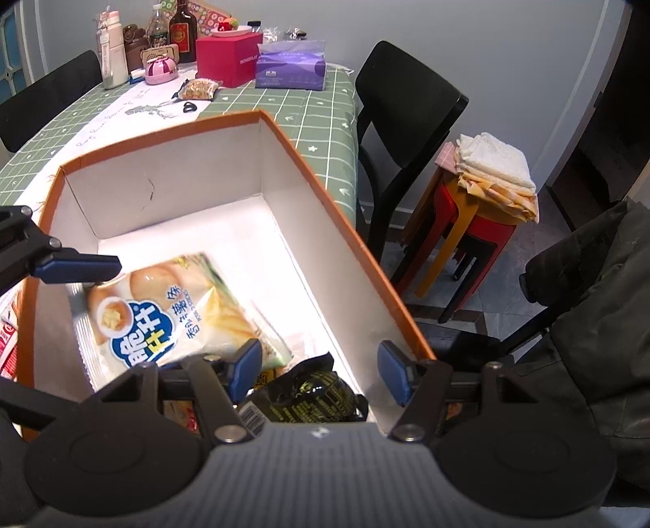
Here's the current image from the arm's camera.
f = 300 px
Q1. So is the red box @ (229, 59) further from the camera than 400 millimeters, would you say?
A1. Yes

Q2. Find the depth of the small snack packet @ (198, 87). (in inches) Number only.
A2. 19.8

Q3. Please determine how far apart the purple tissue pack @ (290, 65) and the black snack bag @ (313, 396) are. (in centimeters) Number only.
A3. 62.3

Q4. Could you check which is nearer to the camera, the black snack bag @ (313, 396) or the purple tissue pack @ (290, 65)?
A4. black snack bag

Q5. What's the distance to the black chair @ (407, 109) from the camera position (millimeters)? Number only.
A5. 475

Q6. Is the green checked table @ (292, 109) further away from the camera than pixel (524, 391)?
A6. Yes

